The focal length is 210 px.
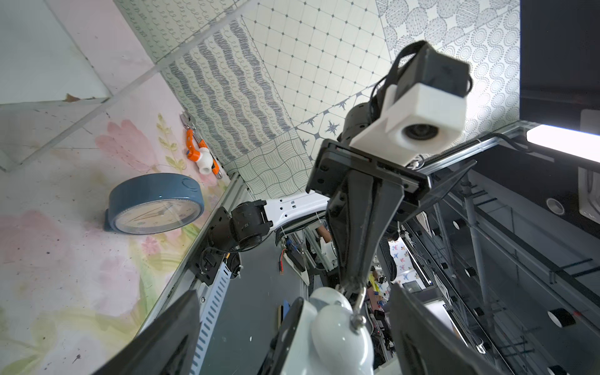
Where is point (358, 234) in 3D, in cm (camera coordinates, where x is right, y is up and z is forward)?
(4.5, -3.5, 15.3)

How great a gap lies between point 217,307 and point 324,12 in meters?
0.731

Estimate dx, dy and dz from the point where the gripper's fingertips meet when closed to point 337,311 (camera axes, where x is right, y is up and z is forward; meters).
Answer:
(0.022, -0.013, 0.016)

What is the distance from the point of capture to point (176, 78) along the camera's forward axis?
2.171 feet

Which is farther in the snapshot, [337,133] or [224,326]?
[337,133]

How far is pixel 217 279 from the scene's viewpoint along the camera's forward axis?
0.464 meters

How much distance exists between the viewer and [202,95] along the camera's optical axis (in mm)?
679

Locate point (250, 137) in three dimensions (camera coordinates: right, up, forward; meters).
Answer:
(-0.156, 0.145, 0.730)

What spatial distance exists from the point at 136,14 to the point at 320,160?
75.8 cm

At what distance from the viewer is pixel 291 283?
0.807 m

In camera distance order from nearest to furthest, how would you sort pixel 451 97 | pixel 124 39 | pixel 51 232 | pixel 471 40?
1. pixel 451 97
2. pixel 51 232
3. pixel 124 39
4. pixel 471 40

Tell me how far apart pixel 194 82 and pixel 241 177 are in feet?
1.061

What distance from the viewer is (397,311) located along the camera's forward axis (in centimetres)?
9.2

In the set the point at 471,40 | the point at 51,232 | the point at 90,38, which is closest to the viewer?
the point at 51,232

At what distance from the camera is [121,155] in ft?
1.237

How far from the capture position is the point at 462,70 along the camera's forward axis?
117mm

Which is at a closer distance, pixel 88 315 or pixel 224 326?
pixel 88 315

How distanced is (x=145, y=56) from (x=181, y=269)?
1.709ft

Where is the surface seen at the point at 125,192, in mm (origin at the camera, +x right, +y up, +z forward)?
(-225, -13, 278)

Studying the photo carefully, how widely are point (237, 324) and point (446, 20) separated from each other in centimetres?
90.2

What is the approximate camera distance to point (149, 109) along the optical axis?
0.492 meters

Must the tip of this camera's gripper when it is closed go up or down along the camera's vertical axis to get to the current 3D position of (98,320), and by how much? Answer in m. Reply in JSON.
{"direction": "down", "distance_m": 0.110}

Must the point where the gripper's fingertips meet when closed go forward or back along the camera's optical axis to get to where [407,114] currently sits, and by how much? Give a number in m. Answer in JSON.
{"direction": "forward", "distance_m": 0.027}

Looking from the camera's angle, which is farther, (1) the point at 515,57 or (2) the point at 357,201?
(1) the point at 515,57

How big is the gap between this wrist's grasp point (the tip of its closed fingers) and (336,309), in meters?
0.030

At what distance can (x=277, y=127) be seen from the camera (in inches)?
27.97

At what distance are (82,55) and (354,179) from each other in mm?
273
